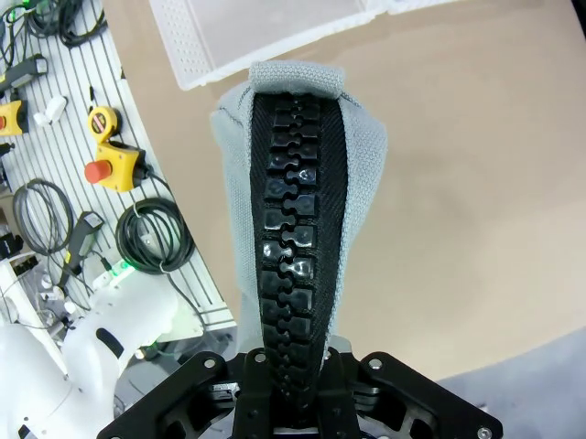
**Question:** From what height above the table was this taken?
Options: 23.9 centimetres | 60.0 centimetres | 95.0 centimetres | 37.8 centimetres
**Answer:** 37.8 centimetres

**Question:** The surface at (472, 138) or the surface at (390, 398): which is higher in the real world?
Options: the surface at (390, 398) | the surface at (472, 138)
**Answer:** the surface at (390, 398)

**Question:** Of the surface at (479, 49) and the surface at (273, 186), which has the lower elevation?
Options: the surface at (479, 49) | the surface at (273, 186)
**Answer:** the surface at (479, 49)

